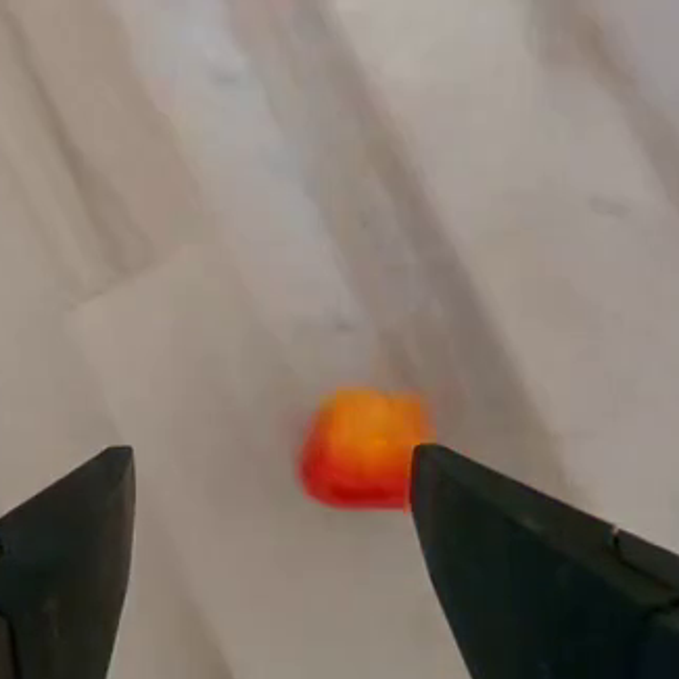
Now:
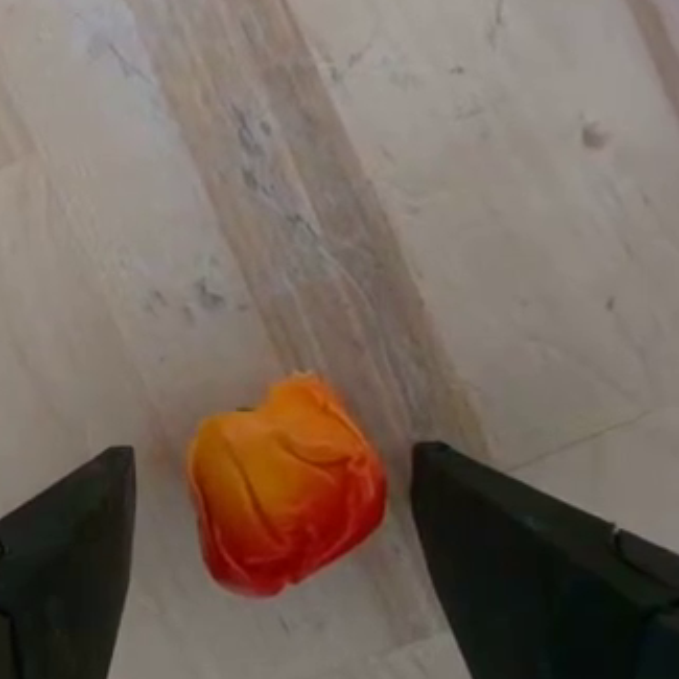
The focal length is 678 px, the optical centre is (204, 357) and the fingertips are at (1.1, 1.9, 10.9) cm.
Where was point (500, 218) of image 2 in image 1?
[544, 266]
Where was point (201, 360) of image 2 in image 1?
[333, 362]
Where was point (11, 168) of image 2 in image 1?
[202, 240]
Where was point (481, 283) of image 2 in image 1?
[533, 309]
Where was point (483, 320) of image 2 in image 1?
[536, 335]
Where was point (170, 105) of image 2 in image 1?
[312, 194]
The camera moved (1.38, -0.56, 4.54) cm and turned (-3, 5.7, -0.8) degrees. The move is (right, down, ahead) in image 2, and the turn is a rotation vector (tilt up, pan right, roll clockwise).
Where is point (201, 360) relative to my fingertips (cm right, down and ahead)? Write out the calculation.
Match in image 1: (333, 362)
Lens distortion: small
Corrected for the turn = (333, 362) rotated by (3, -5.7, 0.8) degrees = (264, 328)
Shift in x = 264 − 201 = 63 px
Pixels from centre = 264 − 204 = 60 px
Depth = (focal length × move right − pixels from centre × move ahead) ÷ shift = (678 × 1.38 − 60 × 4.54) ÷ 63 = (935.64 − 272.4) ÷ 63 = 663.24 ÷ 63 = 10.5 cm
Right of the camera = (x − centre x) × depth ÷ focal length = (201 − 204) × 10.5 ÷ 678 = 0.0 cm
Down from the camera = (y − centre y) × depth ÷ focal length = (360 − 357) × 10.5 ÷ 678 = 0.0 cm
From the fingertips = (right, down, depth) − fingertips = (0.0, 0.0, 10.5) − (1.1, 1.9, 10.9) = (-1.1, -1.9, -0.4) cm
Is that point where the fingertips would close? no
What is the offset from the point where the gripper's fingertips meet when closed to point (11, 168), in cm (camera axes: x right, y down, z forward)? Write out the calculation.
Match in image 1: (202, 240)
Lens distortion: small
Corrected for the turn = (202, 240) rotated by (3, -5.7, 0.8) degrees = (136, 202)
Shift in x = 136 − 11 = 125 px
Pixels from centre = 136 − 204 = -68 px
Depth = (focal length × move right − pixels from centre × move ahead) ÷ shift = (678 × 1.38 − (-68) × 4.54) ÷ 125 = (935.64 − (-308.72)) ÷ 125 = 1244.36 ÷ 125 = 10.0 cm
Right of the camera = (x − centre x) × depth ÷ focal length = (11 − 204) × 10.0 ÷ 678 = -2.8 cm
Down from the camera = (y − centre y) × depth ÷ focal length = (168 − 357) × 10.0 ÷ 678 = -2.8 cm
From the fingertips = (right, down, depth) − fingertips = (-2.8, -2.8, 10.0) − (1.1, 1.9, 10.9) = (-3.9, -4.7, -0.9) cm
Is that point where the fingertips would close? no
